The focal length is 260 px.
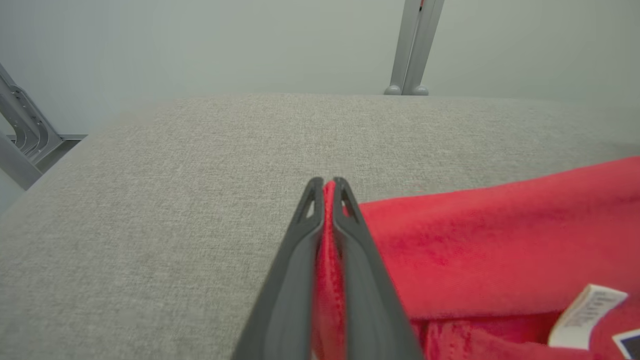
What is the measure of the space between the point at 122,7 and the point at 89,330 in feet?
2.12

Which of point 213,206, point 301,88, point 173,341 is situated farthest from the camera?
point 301,88

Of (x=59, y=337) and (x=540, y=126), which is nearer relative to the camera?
(x=59, y=337)

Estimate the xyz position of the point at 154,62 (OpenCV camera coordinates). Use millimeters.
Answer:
(-395, -281, 582)

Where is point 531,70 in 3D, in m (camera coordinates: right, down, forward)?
(0.478, -0.248, 0.547)

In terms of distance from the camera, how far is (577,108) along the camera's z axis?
27.8 cm

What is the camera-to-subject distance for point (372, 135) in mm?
234

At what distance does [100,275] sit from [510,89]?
0.77 meters

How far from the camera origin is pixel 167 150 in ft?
0.74

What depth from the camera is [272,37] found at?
53.1 centimetres

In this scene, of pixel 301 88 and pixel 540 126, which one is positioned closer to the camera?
pixel 540 126

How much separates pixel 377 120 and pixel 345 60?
1.209 ft

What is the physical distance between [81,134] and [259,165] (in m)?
0.86

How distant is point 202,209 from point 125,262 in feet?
0.17

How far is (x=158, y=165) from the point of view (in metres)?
0.21

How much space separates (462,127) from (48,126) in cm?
104.2

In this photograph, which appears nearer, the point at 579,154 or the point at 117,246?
the point at 117,246

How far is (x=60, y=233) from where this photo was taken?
16.7 cm

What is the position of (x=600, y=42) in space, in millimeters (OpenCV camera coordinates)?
(601, -293, 494)

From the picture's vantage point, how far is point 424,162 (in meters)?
0.20

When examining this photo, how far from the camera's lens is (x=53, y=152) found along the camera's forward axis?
718mm

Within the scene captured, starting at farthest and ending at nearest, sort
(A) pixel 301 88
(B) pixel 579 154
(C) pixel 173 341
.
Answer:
(A) pixel 301 88 > (B) pixel 579 154 > (C) pixel 173 341

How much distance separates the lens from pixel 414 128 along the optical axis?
242 millimetres
